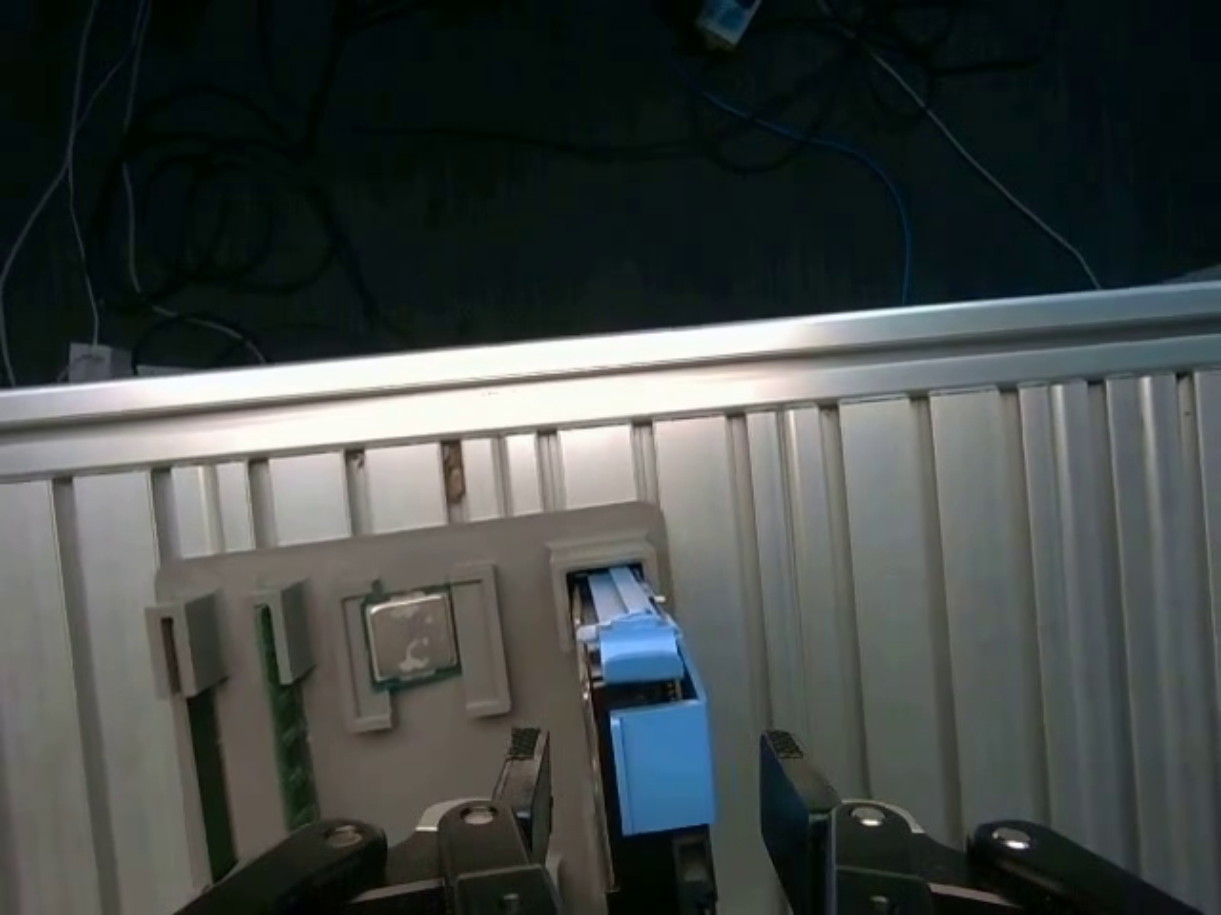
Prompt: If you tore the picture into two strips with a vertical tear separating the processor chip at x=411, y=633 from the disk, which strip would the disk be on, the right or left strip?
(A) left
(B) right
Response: B

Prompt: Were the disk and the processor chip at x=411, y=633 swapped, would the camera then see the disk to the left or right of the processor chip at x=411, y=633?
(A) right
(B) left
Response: B

